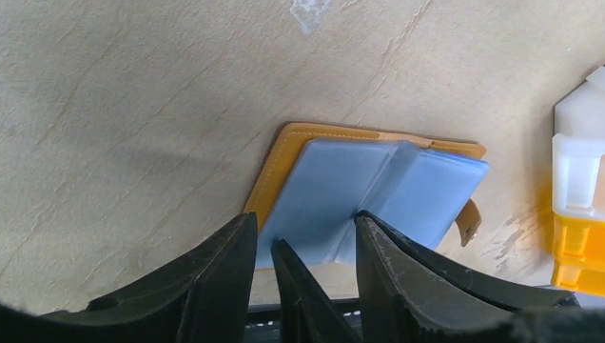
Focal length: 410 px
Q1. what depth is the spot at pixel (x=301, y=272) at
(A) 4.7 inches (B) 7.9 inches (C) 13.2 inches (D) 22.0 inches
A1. B

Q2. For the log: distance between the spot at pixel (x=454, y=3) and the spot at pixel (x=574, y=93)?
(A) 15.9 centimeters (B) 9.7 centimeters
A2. A

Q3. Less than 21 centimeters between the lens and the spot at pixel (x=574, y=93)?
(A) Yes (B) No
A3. B

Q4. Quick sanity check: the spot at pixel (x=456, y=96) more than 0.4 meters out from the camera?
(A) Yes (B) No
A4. B

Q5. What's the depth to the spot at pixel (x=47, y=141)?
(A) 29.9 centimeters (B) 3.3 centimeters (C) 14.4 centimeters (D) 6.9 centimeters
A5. C

